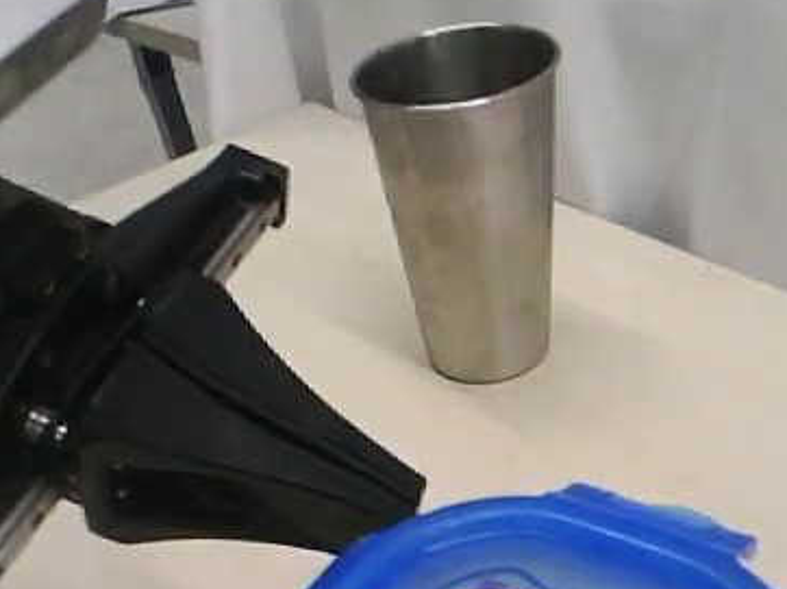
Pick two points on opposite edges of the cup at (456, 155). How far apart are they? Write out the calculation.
Actual size ≈ 16.9 cm
Opposite edges: (456, 27), (456, 379)
Apparent size = 379 - 27 = 352 px
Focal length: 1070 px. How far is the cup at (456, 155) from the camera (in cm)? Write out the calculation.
Depth = focal length × actual size / apparent size = 1070 × 16.9 / 352 = 51.4 cm
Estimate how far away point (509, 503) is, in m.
0.185
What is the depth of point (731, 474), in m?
0.456
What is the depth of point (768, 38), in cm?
50.4
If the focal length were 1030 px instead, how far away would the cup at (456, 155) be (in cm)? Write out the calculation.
Depth = focal length × actual size / apparent size = 1030 × 16.9 / 352 = 49.5 cm
